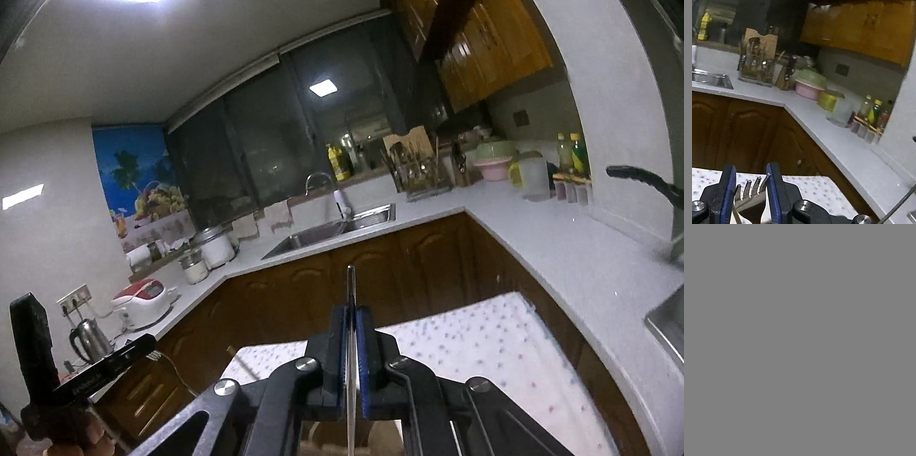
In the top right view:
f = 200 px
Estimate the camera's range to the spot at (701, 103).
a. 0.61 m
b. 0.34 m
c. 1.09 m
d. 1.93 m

c.

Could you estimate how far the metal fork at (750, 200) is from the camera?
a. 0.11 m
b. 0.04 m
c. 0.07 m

a.

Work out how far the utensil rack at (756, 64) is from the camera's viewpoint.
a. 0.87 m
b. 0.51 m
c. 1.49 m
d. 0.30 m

c.

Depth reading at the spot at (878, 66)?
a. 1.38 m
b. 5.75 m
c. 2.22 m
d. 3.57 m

a.

